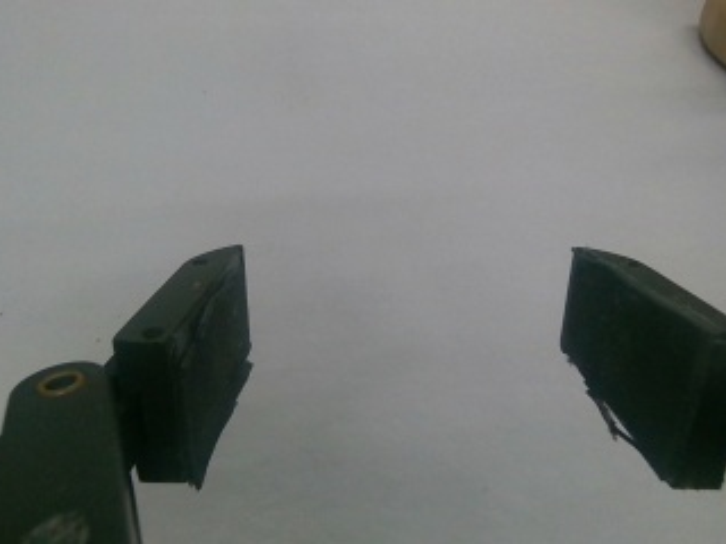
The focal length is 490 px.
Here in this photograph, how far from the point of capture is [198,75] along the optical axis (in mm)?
205

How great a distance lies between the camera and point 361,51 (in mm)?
230

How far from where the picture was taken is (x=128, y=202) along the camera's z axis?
0.165m

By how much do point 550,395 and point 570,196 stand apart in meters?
0.087

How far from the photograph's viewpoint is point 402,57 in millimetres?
231

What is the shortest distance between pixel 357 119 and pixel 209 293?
142 mm

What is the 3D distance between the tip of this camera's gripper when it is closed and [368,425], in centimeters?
4.5

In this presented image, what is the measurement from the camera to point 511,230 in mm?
180

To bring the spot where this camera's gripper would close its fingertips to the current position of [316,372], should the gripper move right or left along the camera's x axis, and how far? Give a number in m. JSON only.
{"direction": "left", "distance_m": 0.022}

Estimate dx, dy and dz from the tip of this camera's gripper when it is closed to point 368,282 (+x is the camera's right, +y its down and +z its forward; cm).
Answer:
(-0.7, 0.1, 4.7)

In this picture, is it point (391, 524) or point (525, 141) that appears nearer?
point (391, 524)

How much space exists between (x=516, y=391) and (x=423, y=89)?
0.140 metres

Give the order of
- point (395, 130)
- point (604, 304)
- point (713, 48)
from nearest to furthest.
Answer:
point (604, 304) → point (395, 130) → point (713, 48)

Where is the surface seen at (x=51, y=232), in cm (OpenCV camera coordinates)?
(-9.9, -1.3, 15.4)

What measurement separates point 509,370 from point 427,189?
74 mm

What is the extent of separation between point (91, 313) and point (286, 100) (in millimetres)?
114

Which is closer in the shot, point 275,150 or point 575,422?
point 575,422

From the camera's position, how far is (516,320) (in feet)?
0.518

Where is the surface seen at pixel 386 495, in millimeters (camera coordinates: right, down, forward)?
(6, 56, 123)

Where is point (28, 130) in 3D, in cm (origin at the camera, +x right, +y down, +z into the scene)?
(-12.2, -5.2, 17.7)

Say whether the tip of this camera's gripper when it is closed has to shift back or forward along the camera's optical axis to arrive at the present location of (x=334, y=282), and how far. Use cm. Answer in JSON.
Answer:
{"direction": "forward", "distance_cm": 4.6}

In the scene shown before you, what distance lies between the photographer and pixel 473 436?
13.5cm

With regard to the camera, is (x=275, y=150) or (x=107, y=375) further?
(x=275, y=150)

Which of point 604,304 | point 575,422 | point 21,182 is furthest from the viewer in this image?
point 21,182

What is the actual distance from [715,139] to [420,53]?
142 mm

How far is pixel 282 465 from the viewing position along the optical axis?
0.407 feet

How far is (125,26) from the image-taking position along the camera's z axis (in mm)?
218
